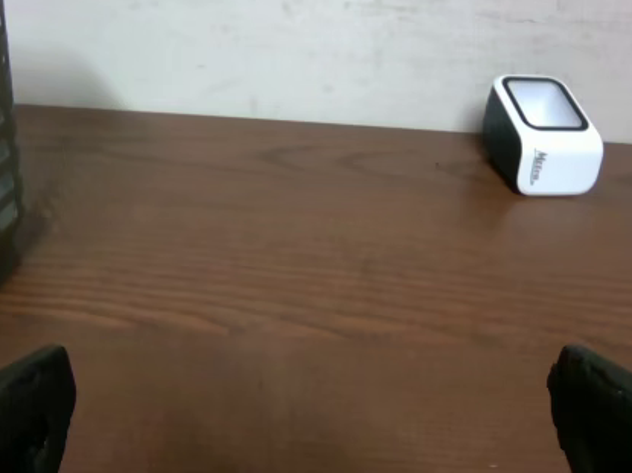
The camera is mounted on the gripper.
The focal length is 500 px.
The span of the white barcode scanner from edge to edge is four inches.
